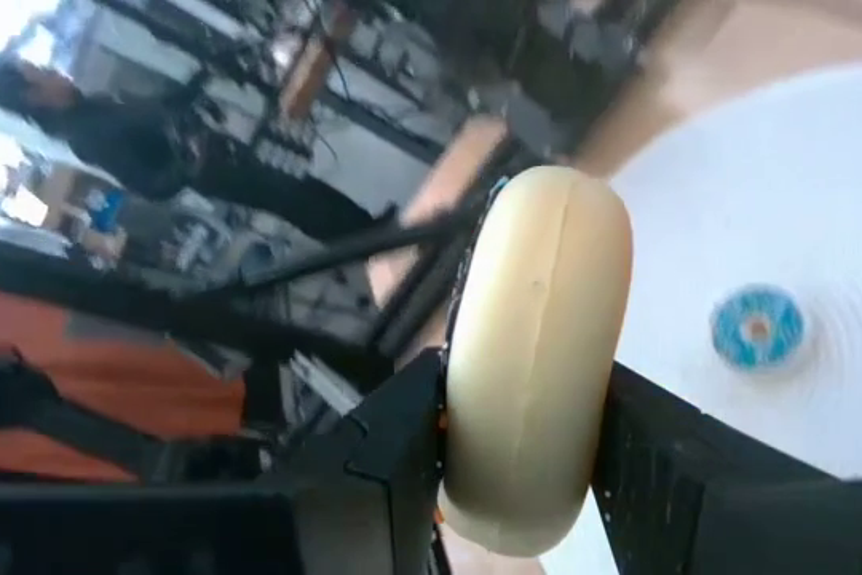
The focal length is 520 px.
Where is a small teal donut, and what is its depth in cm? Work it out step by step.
Pixel: (760, 328)
Edge pixels: (738, 291), (776, 367)
Size in the image = sqrt((776 - 738)^2 + (367 - 291)^2) = 85 px
Physical size: about 4.5 cm
Distance from the camera = focal length * physical size / size in the image = 520 * 4.5 / 85 = 27.5 cm
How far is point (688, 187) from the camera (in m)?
0.36
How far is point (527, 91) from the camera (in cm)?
46.0
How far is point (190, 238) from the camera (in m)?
3.14
